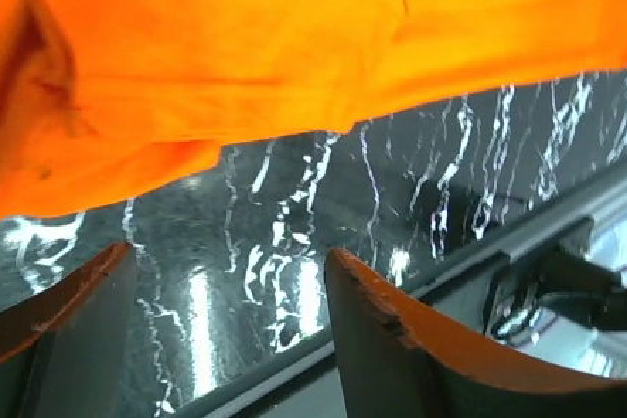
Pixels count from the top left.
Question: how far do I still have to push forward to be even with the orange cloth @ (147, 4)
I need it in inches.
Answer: 3.3 inches from the fingertips.

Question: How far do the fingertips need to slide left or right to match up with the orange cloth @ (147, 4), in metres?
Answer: Probably 0.029 metres left.

